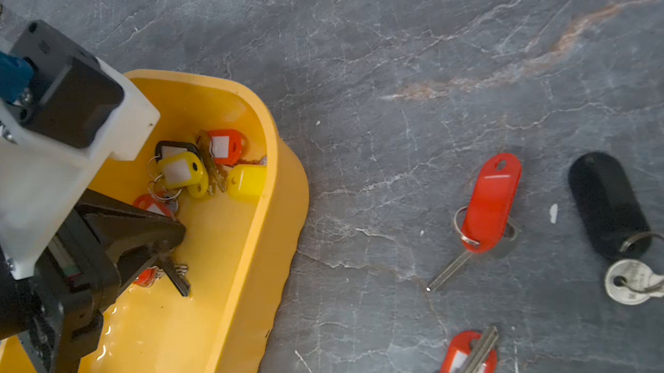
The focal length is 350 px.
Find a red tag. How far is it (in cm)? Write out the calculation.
Location: (499, 175)
Endpoints: (475, 252), (506, 153)
Size in the image = sqrt((506 - 475)^2 + (252 - 153)^2) = 104 px
True size ≈ 4.9 cm
Distance from the camera = focal length * true size / size in the image = 350 * 4.9 / 104 = 16.5 cm
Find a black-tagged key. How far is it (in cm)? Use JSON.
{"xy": [610, 210], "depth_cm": 15.8}
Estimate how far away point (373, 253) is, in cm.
20.5
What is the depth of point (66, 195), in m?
0.151
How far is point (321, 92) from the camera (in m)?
0.238
